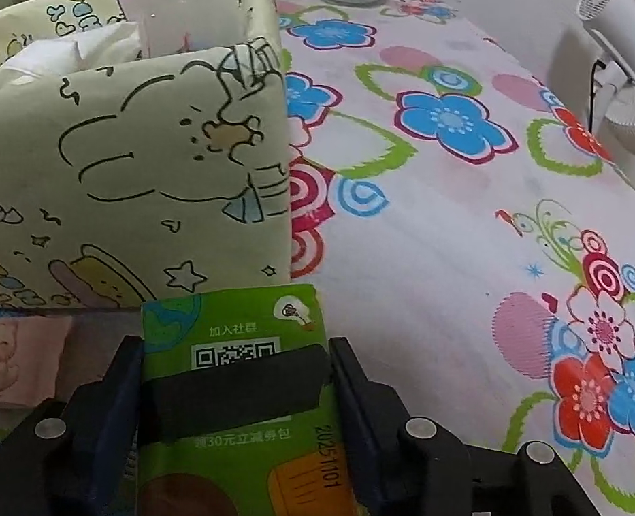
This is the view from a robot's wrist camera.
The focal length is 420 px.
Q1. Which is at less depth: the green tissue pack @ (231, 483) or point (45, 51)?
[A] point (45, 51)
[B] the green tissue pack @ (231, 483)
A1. [B]

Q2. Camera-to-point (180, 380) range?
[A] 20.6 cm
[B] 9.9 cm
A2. [B]

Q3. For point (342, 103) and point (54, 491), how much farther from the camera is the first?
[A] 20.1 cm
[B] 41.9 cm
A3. [A]

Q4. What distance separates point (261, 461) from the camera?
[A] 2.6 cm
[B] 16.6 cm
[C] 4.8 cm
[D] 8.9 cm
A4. [D]

